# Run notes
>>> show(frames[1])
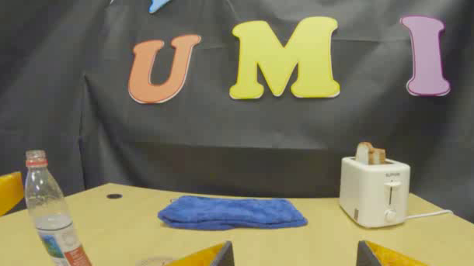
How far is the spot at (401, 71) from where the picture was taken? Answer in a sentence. The distance between the lens and the spot at (401, 71) is 61.1 cm.
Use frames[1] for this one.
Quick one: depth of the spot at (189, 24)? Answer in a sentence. The z-distance from the camera to the spot at (189, 24) is 92.6 cm.
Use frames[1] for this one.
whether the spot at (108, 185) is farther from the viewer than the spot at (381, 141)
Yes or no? Yes.
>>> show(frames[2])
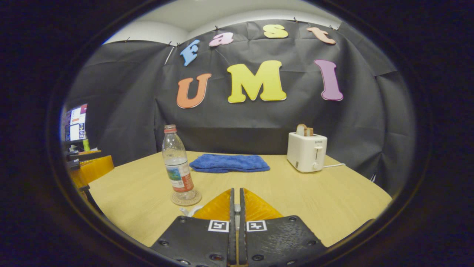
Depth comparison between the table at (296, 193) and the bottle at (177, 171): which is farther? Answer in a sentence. When the table at (296, 193) and the bottle at (177, 171) are compared by camera distance, the farther is the table.
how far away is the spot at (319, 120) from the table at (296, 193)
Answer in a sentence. The segment joining the table at (296, 193) and the spot at (319, 120) has a length of 49.5 cm.
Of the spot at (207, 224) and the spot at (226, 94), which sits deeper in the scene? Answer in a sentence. Between the spot at (207, 224) and the spot at (226, 94), the greater distance from the camera belongs to the spot at (226, 94).
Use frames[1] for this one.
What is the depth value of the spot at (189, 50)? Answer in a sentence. The estimated depth of the spot at (189, 50) from the camera is 90.2 cm.
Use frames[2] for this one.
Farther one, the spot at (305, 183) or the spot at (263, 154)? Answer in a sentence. Of the two, the spot at (305, 183) and the spot at (263, 154), the farther is the spot at (263, 154).
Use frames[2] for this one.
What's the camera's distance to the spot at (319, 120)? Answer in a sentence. The range from the camera to the spot at (319, 120) is 56.4 cm.
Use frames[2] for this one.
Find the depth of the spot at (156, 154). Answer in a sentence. The depth of the spot at (156, 154) is 68.9 cm.
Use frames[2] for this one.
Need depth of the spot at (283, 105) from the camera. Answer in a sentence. By my estimate, the spot at (283, 105) is 62.7 cm from the camera.
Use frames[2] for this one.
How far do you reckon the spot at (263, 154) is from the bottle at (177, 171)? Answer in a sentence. Between the spot at (263, 154) and the bottle at (177, 171), the distance is 56.3 cm.
